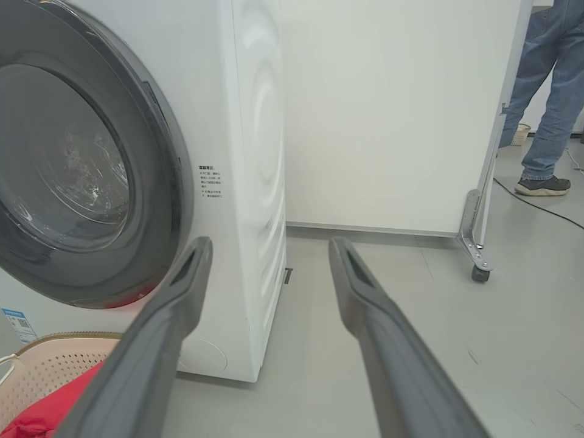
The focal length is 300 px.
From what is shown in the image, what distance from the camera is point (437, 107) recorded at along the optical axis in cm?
85.1

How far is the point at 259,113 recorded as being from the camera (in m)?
0.51

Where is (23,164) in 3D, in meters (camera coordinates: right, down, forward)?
(-0.456, -0.095, 0.461)

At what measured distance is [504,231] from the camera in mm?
1184

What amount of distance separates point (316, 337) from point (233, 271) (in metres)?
0.36

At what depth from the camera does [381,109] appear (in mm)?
878

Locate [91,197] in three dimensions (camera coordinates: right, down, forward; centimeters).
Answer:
(-33.7, -3.8, 47.0)

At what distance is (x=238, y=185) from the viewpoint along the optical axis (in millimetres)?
405

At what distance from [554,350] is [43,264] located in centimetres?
102.8

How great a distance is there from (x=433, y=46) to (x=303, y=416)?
0.88 m

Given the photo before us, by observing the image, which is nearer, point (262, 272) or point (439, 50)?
point (262, 272)

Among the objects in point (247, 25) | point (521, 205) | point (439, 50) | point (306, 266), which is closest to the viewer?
point (247, 25)

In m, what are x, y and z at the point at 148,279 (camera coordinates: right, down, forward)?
(-0.215, 0.090, 0.421)

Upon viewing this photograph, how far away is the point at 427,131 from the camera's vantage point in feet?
2.91

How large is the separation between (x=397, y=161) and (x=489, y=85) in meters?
0.27

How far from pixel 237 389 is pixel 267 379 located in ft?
0.21

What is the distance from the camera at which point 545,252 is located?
103.9 cm

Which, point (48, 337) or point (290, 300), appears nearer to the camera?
point (48, 337)

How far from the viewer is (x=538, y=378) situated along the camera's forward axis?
1.980 feet

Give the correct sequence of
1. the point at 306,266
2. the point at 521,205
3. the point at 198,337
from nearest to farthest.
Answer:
the point at 198,337 → the point at 306,266 → the point at 521,205

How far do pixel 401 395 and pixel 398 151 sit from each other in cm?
93.9

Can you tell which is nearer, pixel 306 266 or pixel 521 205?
pixel 306 266

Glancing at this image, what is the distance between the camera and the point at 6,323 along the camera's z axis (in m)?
0.70
